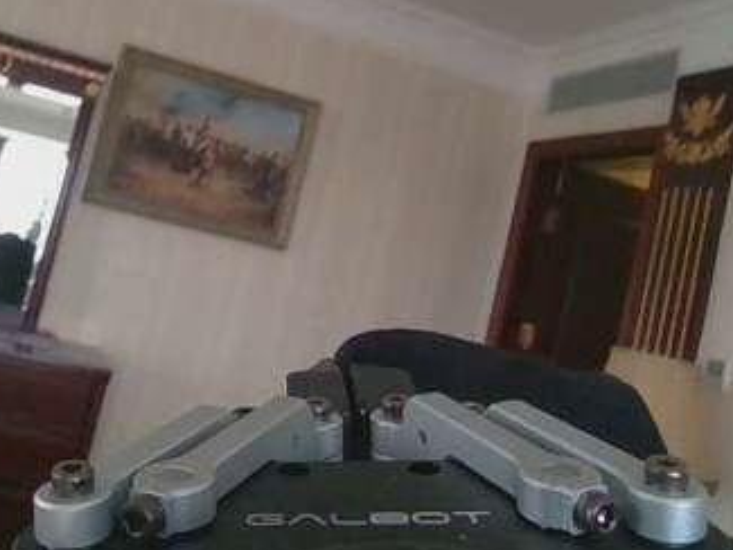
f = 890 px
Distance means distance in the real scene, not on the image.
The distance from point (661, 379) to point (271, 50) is 1.8 meters.
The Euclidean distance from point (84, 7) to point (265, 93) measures 0.7 meters.
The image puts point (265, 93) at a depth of 3.3 meters.
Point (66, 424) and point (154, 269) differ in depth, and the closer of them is point (66, 424).
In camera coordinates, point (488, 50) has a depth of 3.7 meters.
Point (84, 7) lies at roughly 3.1 meters from the camera.
